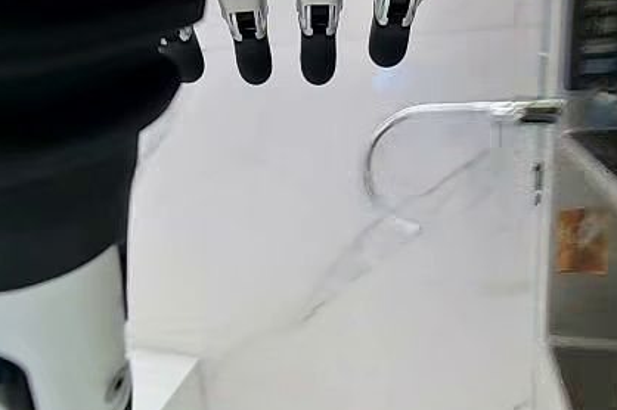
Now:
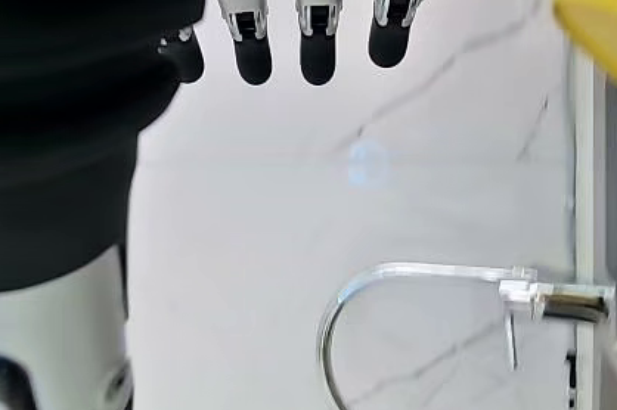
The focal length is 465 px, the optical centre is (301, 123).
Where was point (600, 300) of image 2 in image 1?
[557, 107]
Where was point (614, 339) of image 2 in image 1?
[565, 129]
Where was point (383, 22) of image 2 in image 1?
on the gripper
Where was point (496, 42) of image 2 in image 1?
out of view
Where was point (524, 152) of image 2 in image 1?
[511, 17]
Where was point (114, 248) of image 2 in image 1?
on the gripper
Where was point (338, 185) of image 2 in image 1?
hidden
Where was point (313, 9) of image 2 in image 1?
on the gripper
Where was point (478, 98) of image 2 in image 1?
out of view
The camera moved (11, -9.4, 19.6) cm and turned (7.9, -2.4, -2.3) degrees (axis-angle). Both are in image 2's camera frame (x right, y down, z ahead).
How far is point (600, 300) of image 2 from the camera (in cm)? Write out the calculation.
In image 1: (557, 107)
Lens distortion: small
Without the rotation = (557, 107) rotated by (-7.9, 2.4, 2.3) degrees = (584, 183)
Parallax in y = 183 - 300 = -117 px
Pixels from centre = 183 - 123 = 60 px
Depth = (focal length × move down - pixels from centre × move ahead) / parallax = (465 × (-9.4) - 60 × 19.6) / (-117) = (-4371 - 1176) / (-117) = -5547 / (-117) = 47.4 cm
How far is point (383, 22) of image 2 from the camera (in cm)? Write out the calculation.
In image 1: it moves with the camera, so can't triangulate
Depth by eye ≈ 17.4 cm
